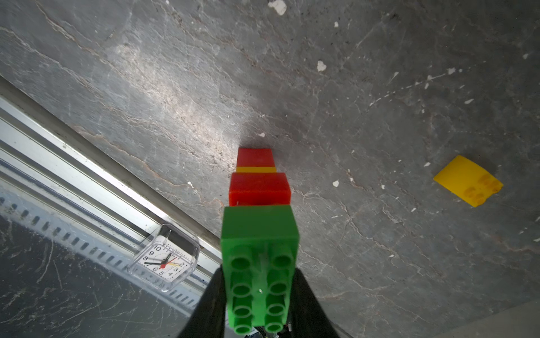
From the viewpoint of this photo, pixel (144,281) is 8.7 in away.
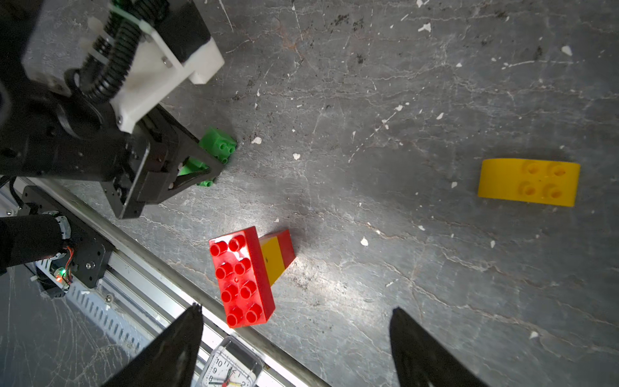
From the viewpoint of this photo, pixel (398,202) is 8.5 in away.
